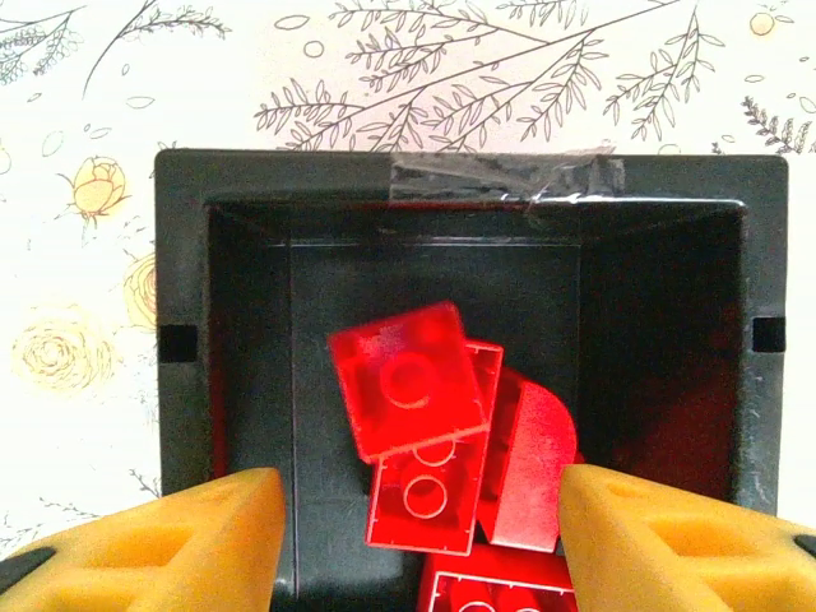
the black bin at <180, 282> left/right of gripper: left
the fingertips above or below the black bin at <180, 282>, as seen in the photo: below
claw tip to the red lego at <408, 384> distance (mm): 43
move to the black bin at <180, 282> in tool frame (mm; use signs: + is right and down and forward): [-43, -37, 12]
